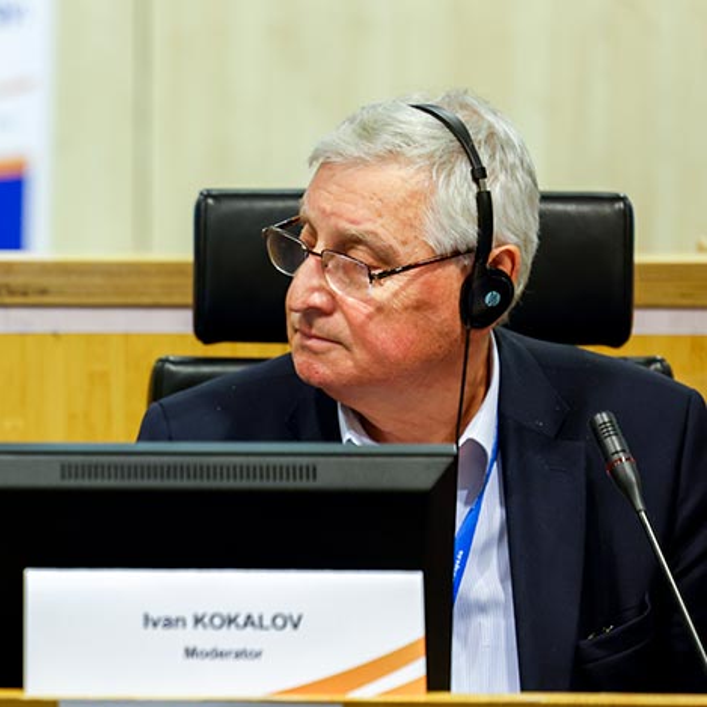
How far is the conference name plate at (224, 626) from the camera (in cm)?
434.8
